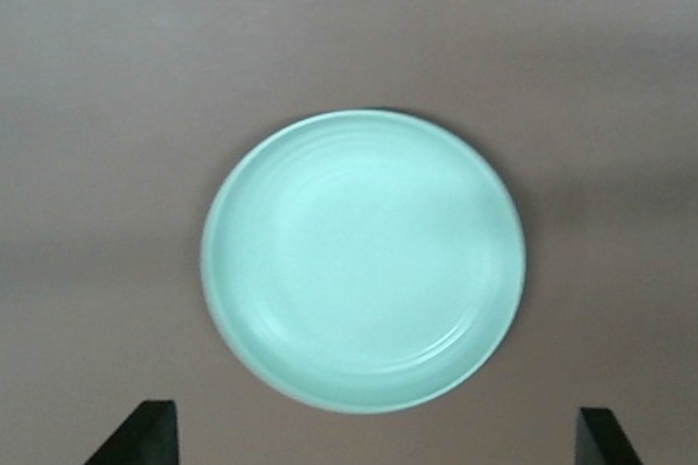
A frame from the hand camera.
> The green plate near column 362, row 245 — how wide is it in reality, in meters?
0.201 meters
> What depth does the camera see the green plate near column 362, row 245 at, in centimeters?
44.7 centimeters
